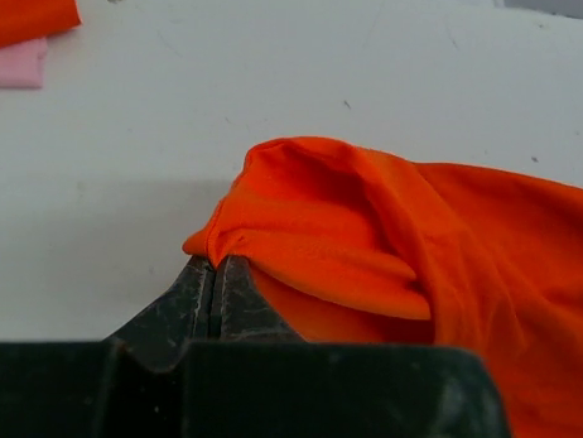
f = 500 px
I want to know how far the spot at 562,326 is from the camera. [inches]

Maybe 12.1 inches.

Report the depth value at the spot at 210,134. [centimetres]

It's roughly 45.6 centimetres from the lens.

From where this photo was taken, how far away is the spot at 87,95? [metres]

Roughly 0.440 metres.

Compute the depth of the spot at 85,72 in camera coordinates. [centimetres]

44.9 centimetres.

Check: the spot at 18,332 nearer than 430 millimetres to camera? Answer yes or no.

Yes.

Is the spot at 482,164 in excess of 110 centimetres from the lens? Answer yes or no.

No.

